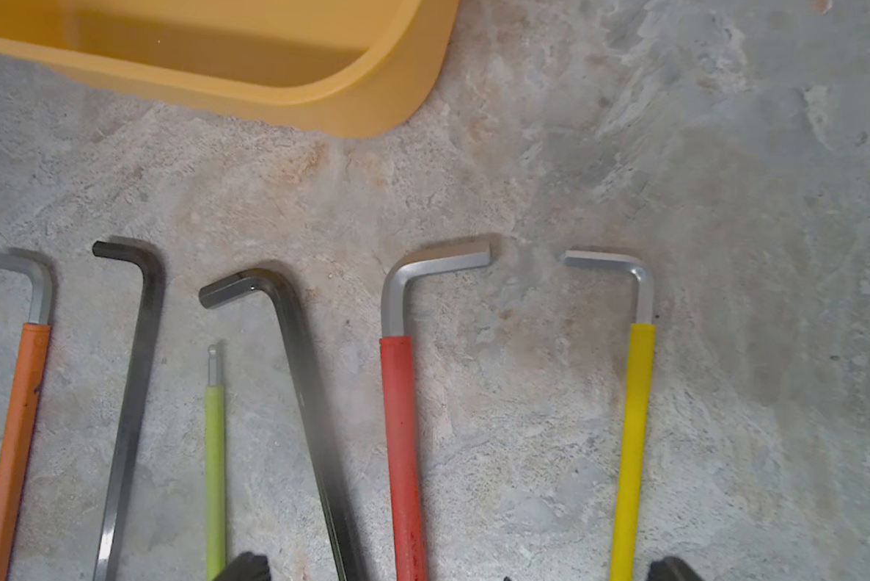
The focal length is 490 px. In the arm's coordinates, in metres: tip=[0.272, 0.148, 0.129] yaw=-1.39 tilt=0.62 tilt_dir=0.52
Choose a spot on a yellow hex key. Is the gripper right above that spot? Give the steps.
Yellow hex key: pixel (576, 258)
Spot straight below the gripper: (527, 451)
Offset right in the image ≈ 0.022 m
Offset up in the image ≈ 0.076 m
Image right, in the arm's axes = (cos(yaw), sin(yaw)) = (cos(-1.39), sin(-1.39)) = (0.180, -0.984)
Image up, in the arm's axes = (-sin(yaw), cos(yaw)) = (0.984, 0.180)
Move = offset right × image right + offset up × image up = 0.022 × (0.180, -0.984) + 0.076 × (0.984, 0.180) = (0.079, -0.008) m
New position = tip + move = (0.272, 0.148) + (0.079, -0.008) = (0.351, 0.140) m
Length of the move = √(0.079² + (-0.008)²) = 0.079 m
Lined up (within 0.02 m)? 0.079 ≥ 0.02, so no
